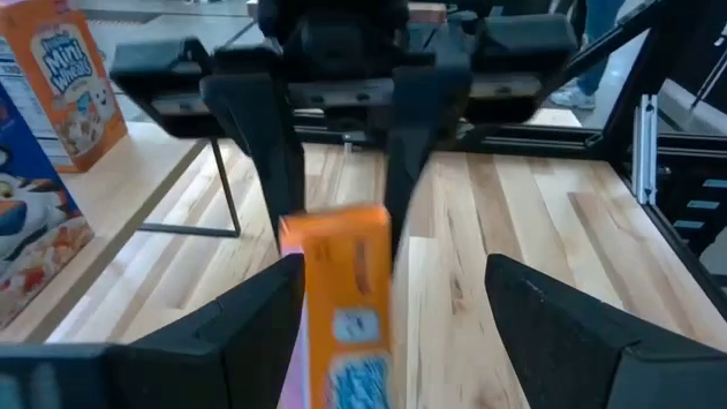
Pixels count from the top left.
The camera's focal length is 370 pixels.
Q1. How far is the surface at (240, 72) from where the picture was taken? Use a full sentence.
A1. The surface at (240, 72) sits 0.146 metres from the camera.

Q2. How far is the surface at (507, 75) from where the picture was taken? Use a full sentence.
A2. The surface at (507, 75) sits 0.152 metres from the camera.

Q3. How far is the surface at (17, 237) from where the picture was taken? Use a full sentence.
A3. The surface at (17, 237) sits 0.196 metres from the camera.

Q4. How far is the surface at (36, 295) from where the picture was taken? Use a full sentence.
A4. The surface at (36, 295) sits 0.209 metres from the camera.

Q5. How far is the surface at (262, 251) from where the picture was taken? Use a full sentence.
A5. The surface at (262, 251) sits 0.437 metres from the camera.

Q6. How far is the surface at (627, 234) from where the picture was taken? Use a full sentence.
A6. The surface at (627, 234) sits 0.464 metres from the camera.

